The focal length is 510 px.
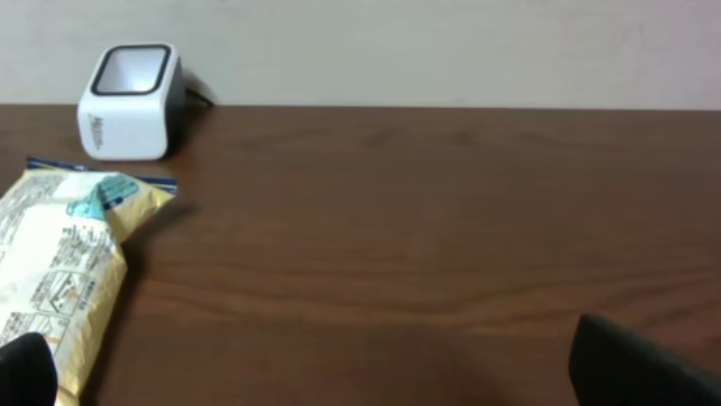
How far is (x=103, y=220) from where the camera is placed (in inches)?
12.72

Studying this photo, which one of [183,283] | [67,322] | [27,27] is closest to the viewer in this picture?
[67,322]

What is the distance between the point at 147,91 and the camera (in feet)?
1.55

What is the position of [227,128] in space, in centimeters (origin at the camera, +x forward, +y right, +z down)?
(55.6, -15.1, -8.4)

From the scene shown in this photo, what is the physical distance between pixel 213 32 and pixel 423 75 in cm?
24.8

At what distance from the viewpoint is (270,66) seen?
1.921 feet

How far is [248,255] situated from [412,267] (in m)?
0.12

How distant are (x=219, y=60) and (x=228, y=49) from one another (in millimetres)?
18

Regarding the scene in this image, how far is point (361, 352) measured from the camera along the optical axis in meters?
0.31

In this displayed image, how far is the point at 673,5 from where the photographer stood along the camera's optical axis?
551 mm

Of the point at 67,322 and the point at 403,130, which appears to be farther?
the point at 403,130

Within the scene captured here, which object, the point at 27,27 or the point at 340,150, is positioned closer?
the point at 340,150

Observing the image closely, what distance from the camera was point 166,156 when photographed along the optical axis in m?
0.50

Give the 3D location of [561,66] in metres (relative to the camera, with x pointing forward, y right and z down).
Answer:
(0.587, 0.221, -0.153)

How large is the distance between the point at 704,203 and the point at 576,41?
21.8 cm

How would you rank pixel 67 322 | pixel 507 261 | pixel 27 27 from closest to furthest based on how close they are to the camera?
1. pixel 67 322
2. pixel 507 261
3. pixel 27 27

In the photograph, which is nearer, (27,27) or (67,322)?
(67,322)

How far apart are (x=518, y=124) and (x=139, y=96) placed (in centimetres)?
40.2

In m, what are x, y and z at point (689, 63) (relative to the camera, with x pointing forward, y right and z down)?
(0.586, 0.354, -0.153)

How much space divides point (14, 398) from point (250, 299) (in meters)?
0.27

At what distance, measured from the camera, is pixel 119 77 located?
487mm

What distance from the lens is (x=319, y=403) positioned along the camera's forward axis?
0.28m

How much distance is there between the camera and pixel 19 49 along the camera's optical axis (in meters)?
0.57
